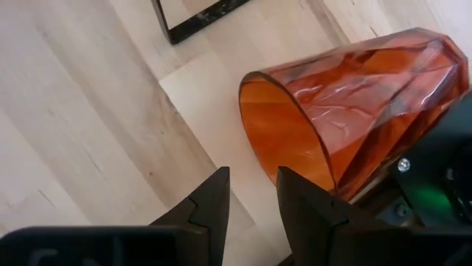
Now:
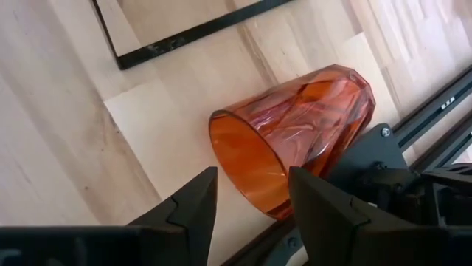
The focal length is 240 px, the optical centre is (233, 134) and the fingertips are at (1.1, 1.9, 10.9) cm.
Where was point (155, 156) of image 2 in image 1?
[215, 135]
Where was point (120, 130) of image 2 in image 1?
[178, 110]
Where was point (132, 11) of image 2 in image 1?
out of view
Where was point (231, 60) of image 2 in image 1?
[290, 19]
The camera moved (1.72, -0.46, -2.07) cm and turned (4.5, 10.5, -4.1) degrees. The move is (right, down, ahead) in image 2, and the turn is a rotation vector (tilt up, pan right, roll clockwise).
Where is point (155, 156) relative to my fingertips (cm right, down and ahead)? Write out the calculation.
Same point in image 1: (215, 135)
Lens distortion: small
With the camera's turn undone = (215, 135) rotated by (-4.5, -10.5, 4.1) degrees = (169, 151)
Parallax in x = 169 - 155 = 14 px
Pixels from centre = 169 - 233 = -64 px
Depth = (focal length * move right - pixels from centre * move ahead) / parallax = (240 * 1.72 - (-64) * (-2.07)) / 14 = (412.8 - 132.48) / 14 = 280.32 / 14 = 20.0 cm
Right of the camera = (x - centre x) * depth / focal length = (155 - 233) * 20.0 / 240 = -6.5 cm
Down from the camera = (y - centre y) * depth / focal length = (156 - 134) * 20.0 / 240 = 1.8 cm
Offset = (right, down, depth) - fingertips = (-6.5, 1.8, 20.0) - (1.1, 1.9, 10.9) = (-7.6, -0.1, 9.1) cm
Would closing now pinch that exact spot? no
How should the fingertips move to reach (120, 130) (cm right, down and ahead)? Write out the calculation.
Same point in image 1: (178, 110)
Lens distortion: small
With the camera's turn undone = (178, 110) rotated by (-4.5, -10.5, 4.1) degrees = (131, 122)
Parallax in x = 131 - 120 = 11 px
Pixels from centre = 131 - 233 = -102 px
Depth = (focal length * move right - pixels from centre * move ahead) / parallax = (240 * 1.72 - (-102) * (-2.07)) / 11 = (412.8 - 211.14) / 11 = 201.66 / 11 = 18.3 cm
Right of the camera = (x - centre x) * depth / focal length = (120 - 233) * 18.3 / 240 = -8.6 cm
Down from the camera = (y - centre y) * depth / focal length = (130 - 134) * 18.3 / 240 = -0.3 cm
Offset = (right, down, depth) - fingertips = (-8.6, -0.3, 18.3) - (1.1, 1.9, 10.9) = (-9.7, -2.2, 7.4) cm
Would closing now pinch that exact spot? no
